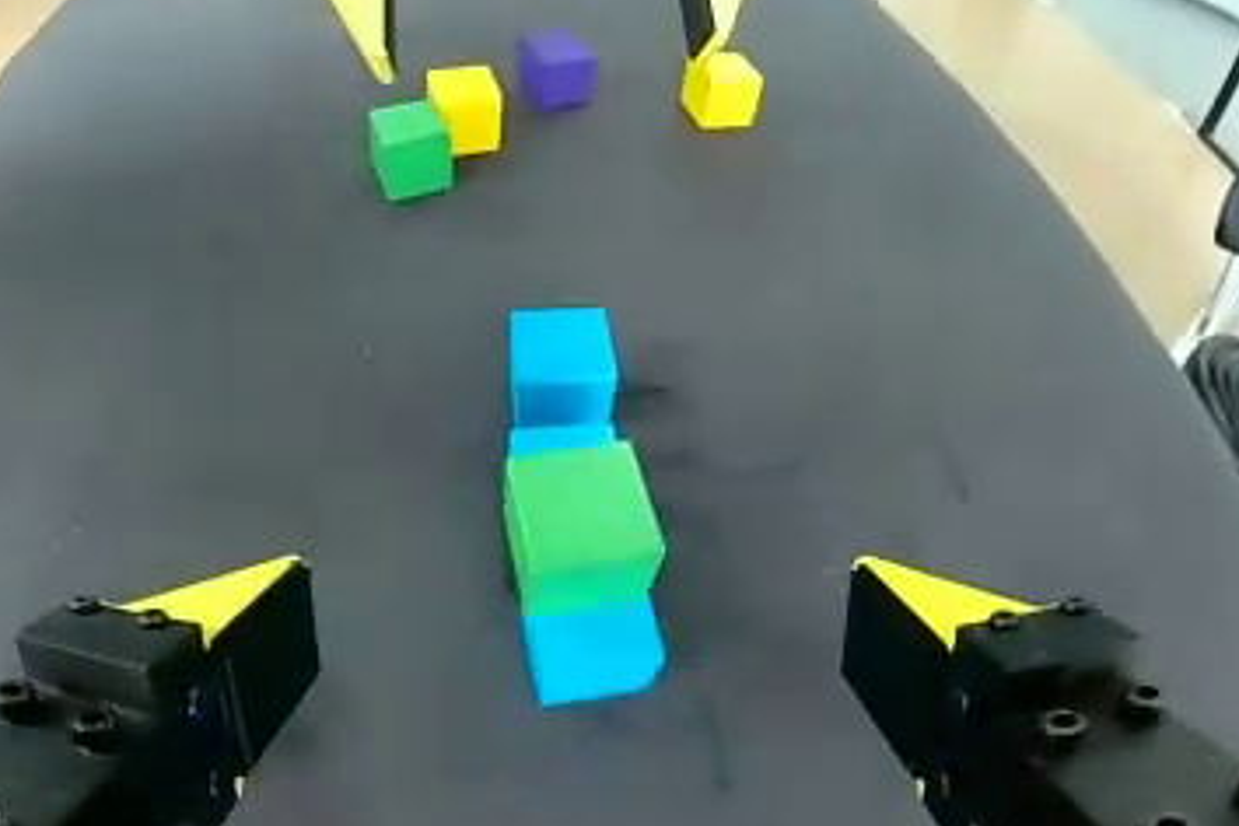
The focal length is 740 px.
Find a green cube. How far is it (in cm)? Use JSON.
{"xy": [579, 512], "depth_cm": 15.7}
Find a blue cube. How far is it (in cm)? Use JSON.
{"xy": [565, 372], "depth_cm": 22.3}
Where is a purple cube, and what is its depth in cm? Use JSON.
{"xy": [558, 57], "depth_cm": 35.8}
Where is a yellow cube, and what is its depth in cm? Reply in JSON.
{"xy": [463, 92], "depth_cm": 32.5}
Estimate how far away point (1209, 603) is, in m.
0.209
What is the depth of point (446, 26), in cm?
43.2
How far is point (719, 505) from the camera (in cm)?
23.0
